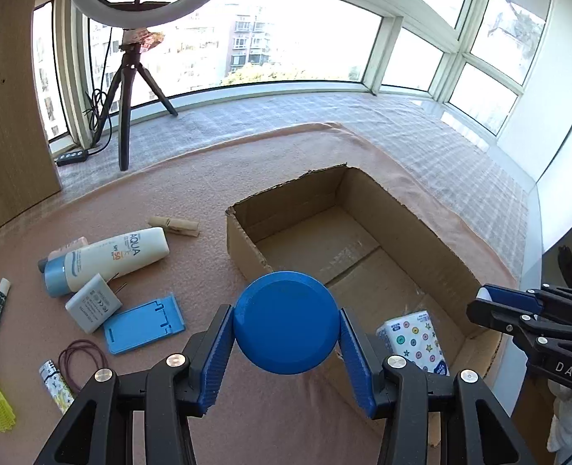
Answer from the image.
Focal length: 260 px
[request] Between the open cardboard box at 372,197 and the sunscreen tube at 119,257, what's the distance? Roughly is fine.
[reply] About 282 mm
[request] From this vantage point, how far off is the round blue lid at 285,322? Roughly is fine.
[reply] About 107 mm
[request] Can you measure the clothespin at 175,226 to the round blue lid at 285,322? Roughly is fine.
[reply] About 198 mm
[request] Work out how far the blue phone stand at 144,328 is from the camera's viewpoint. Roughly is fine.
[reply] About 189 mm
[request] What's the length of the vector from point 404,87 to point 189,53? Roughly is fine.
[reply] About 1047 mm
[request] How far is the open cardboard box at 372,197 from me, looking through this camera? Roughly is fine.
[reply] About 289 mm
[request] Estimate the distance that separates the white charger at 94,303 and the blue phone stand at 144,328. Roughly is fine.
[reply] About 52 mm
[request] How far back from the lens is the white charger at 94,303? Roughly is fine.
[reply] About 171 mm
